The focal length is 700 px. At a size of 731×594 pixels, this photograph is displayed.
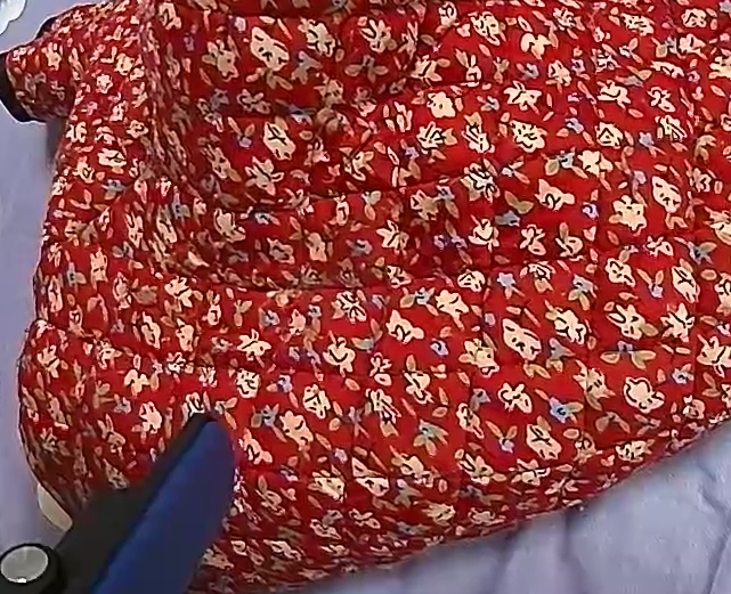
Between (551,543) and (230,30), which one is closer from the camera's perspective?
(230,30)

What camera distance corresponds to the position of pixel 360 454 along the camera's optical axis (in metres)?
0.28

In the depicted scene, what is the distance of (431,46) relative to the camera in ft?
0.86

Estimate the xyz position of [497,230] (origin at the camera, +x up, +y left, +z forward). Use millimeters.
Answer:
(25, -51, 264)

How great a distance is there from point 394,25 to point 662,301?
0.15 metres

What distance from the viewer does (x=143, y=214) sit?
0.32 m

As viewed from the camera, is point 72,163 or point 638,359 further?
point 72,163

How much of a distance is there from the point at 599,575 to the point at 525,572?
0.04 meters

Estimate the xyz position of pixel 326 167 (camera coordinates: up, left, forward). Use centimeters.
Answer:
(5.1, 1.6, 27.4)

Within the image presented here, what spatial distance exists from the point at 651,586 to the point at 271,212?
0.26 meters

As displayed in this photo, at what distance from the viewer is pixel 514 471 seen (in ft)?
0.86

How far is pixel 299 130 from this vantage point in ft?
0.87

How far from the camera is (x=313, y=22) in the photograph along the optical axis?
24.3 centimetres

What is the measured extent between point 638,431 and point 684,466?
0.331 feet

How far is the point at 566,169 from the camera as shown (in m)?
0.26

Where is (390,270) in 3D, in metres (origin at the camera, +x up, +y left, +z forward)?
(0.011, -0.010, 0.282)

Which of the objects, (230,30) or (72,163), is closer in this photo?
(230,30)

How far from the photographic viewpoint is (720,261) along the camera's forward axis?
24.6cm

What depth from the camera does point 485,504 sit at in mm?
274

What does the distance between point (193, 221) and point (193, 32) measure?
0.09m

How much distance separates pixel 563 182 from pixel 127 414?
219mm
